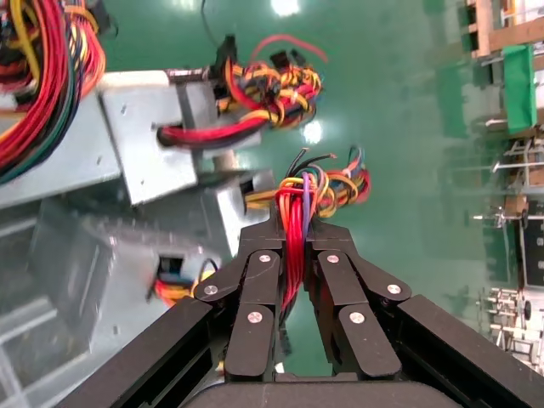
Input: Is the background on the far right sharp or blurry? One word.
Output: Blurry
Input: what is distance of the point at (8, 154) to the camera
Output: About 175 millimeters
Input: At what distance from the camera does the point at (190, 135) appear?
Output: About 261 millimeters
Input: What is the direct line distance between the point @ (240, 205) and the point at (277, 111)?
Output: About 83 millimeters
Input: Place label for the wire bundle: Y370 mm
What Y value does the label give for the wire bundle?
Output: The label gives Y370 mm for the wire bundle.
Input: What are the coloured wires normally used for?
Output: They carry electrical power or signals between components.
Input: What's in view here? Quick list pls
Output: Bundles of coloured wires, grey metal boxes, a black gripper, a green surface and some blurry gear on the right.
